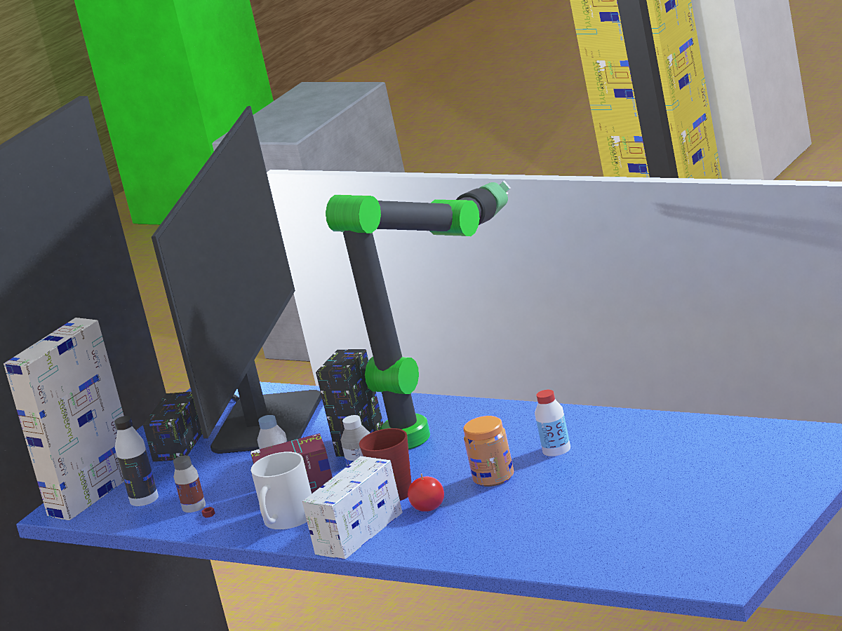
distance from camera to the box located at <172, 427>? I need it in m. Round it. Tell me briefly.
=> Somewhere near 5.1 m.
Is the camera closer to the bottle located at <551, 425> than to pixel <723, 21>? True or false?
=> True.
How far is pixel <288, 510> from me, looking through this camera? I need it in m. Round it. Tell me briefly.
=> Somewhere near 4.8 m.
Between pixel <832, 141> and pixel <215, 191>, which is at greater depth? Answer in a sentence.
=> The farther one is pixel <832, 141>.
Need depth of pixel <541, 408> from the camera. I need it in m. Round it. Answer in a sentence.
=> The camera is 4.8 m from pixel <541, 408>.
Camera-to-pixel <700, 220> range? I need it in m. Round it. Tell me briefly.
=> 5.1 m from the camera.
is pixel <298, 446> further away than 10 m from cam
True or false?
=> False.
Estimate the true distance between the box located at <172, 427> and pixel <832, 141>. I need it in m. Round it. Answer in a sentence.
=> That's roughly 3.1 m.
